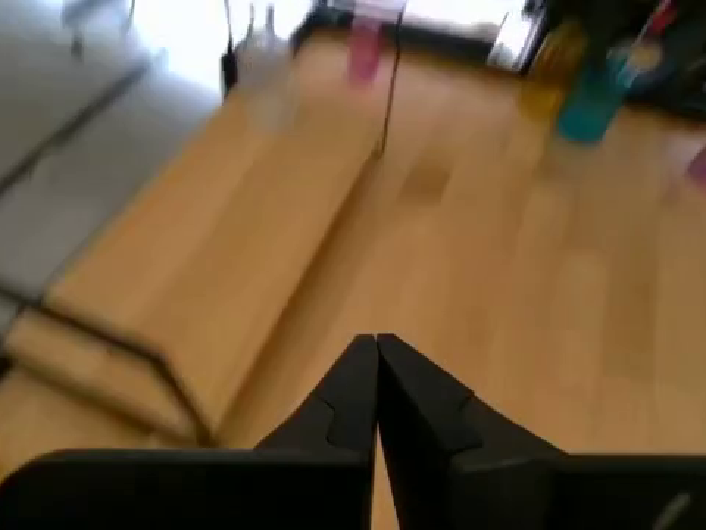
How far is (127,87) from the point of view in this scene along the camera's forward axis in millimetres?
1933

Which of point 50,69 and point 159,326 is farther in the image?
point 50,69

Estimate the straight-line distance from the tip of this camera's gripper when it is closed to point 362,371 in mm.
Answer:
26

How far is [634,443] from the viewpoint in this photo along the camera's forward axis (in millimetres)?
394

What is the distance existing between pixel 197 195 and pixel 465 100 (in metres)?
0.388

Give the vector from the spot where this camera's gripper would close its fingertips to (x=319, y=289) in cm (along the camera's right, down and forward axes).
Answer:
(-3.7, 0.3, 35.4)

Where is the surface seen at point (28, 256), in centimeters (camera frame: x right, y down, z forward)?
(-101.0, -2.5, 142.0)

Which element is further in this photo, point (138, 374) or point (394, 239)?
point (394, 239)

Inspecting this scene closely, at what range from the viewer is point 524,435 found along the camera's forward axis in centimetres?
6.4

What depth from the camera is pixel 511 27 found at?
2.390 ft

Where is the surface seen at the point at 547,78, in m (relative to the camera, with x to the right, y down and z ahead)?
(0.257, -0.246, 0.643)

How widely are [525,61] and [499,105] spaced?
3.52 inches

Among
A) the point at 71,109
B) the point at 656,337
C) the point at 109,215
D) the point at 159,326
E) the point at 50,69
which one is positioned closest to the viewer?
the point at 159,326

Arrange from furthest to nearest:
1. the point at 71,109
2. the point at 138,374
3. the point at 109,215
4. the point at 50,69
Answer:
the point at 50,69
the point at 71,109
the point at 109,215
the point at 138,374

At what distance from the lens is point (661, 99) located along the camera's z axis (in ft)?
2.162

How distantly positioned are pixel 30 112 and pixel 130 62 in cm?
47.2

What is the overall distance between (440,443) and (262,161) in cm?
47.1

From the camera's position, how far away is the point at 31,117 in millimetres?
1791

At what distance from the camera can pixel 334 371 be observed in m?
0.084

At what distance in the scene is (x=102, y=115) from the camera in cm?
182.1

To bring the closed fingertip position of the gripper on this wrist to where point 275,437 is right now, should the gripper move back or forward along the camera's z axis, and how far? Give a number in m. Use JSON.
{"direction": "back", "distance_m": 0.049}

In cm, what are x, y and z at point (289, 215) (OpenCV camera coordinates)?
(-6.2, -4.7, 45.9)

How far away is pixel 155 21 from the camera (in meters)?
2.239

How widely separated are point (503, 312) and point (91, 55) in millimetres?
2273

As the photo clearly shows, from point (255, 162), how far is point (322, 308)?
17.3 cm

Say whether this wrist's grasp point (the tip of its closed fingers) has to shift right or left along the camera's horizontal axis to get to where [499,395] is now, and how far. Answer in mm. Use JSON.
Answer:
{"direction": "right", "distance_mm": 120}

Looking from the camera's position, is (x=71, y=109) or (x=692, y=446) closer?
(x=692, y=446)
